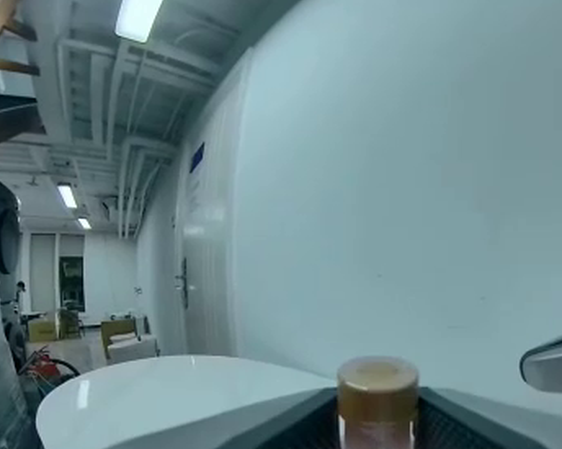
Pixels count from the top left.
How much farther from the viewer is the surface at x=549, y=115 than the brown cap @ x=378, y=391? In mm, please. Number only.
142
Who is nearer to the camera, the surface at x=557, y=142 or the surface at x=293, y=387?
surface at x=557, y=142
How do the surface at x=469, y=170 and the surface at x=307, y=278 compare, which is closer to the camera?
surface at x=469, y=170
The surface at x=427, y=75 — depth? In mm, please. Number only.
390
Quick one: depth of the surface at x=340, y=240? In mm, please. Number only.
518
How far is it from the brown cap @ x=378, y=391 over to the surface at x=549, y=115? In mm, please. Number only.
426
